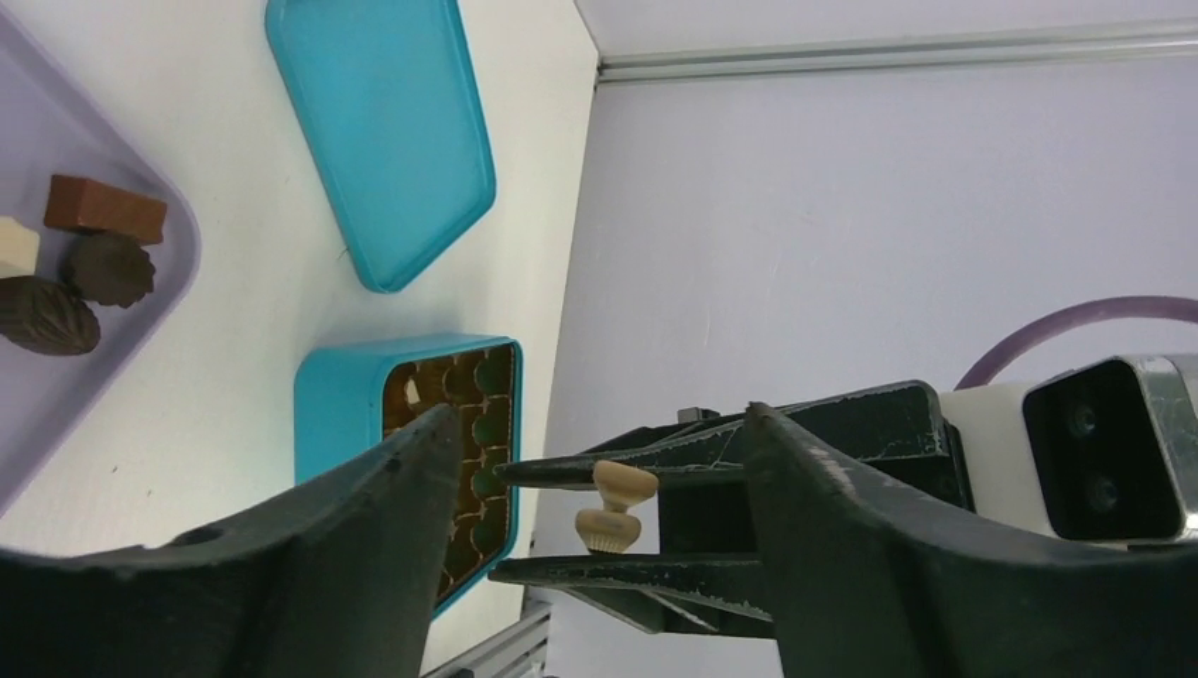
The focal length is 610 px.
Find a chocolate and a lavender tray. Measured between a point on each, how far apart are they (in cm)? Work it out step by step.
Chocolate: pixel (106, 267), depth ≈ 23.4 cm
Lavender tray: pixel (60, 140), depth ≈ 23.1 cm
Offset across the image ≈ 5.0 cm
Depth offset = 23.4 − 23.1 = 0.3 cm
Total distance = √(offset across the image² + depth offset²) = √(5.0² + 0.3²) = 5.0 cm
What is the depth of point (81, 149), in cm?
23.8
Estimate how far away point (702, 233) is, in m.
0.802
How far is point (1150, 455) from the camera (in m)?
0.142
